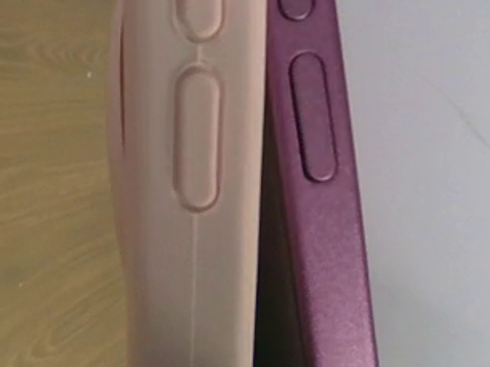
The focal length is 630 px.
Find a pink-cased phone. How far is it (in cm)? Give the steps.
Position in the image: (188, 61)
Edge pixels: (113, 188), (259, 191)
Size in the image = sqrt((259 - 113)^2 + (191 - 188)^2) = 146 px
True size: about 1.3 cm
Distance from the camera = focal length * true size / size in the image = 630 * 1.3 / 146 = 5.6 cm
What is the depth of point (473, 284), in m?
0.653
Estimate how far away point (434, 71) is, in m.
0.631
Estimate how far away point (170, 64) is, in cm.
5.1
